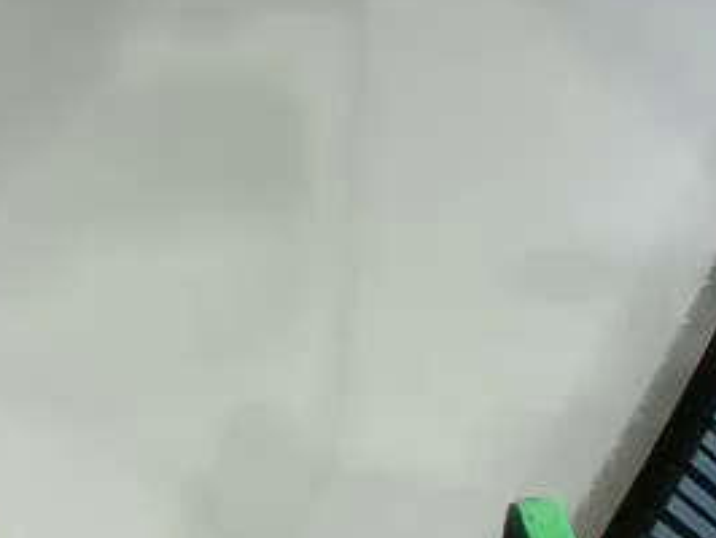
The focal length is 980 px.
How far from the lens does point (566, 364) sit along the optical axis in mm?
297

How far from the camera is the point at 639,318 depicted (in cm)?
30.6

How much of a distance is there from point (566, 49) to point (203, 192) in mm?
132

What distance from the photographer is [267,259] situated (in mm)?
273

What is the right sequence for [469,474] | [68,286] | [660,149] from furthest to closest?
[660,149]
[469,474]
[68,286]

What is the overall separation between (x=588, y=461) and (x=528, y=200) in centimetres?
8.4

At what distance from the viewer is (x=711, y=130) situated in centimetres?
32.6

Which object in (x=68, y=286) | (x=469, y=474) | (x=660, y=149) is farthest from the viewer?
(x=660, y=149)

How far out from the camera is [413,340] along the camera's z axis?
28.3cm

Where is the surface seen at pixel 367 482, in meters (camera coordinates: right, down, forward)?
(0.004, 0.061, 0.273)

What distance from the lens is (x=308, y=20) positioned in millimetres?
287

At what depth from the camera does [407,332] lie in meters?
0.283

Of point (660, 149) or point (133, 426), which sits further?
point (660, 149)

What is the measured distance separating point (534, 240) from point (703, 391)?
7.4 centimetres

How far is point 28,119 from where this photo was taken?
0.848ft

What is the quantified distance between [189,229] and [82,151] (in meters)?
0.038

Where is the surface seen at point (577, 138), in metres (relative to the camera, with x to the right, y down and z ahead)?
(0.072, -0.042, 0.309)

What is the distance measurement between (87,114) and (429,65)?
10.6cm

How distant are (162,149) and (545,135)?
4.78 inches

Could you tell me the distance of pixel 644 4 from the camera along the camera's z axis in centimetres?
32.5

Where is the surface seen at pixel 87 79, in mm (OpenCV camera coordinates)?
(-77, -55, 265)

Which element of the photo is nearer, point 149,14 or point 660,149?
point 149,14
